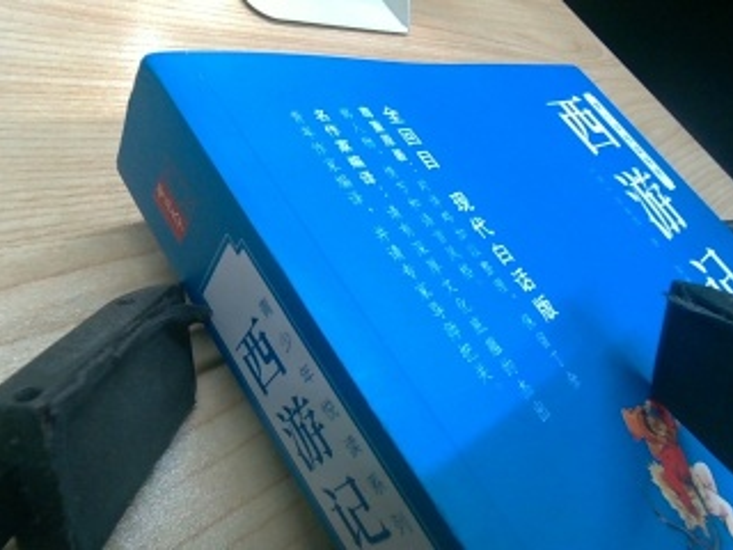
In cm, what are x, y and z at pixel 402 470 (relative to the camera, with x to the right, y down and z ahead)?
(0.5, 2.5, 6.3)

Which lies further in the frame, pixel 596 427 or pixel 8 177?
pixel 8 177

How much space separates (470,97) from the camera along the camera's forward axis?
0.13 m

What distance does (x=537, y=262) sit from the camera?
0.334 ft

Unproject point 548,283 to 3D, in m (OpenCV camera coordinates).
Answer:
(0.037, 0.002, 0.100)

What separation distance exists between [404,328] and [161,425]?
1.60 inches

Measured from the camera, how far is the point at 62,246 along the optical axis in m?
0.10

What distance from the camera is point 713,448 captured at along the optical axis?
0.251 feet

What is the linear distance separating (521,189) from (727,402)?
0.06 meters

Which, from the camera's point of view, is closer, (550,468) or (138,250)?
(550,468)

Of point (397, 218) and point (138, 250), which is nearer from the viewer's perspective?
point (397, 218)

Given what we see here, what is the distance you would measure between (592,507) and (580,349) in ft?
0.10

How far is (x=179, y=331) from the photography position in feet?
0.26

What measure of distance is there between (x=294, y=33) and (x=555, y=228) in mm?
133

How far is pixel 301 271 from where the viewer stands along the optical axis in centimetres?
7.0

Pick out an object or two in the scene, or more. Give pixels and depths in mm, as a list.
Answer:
- blue book (436, 264): 86 mm

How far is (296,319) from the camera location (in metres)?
0.07

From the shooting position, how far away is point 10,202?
0.334 ft
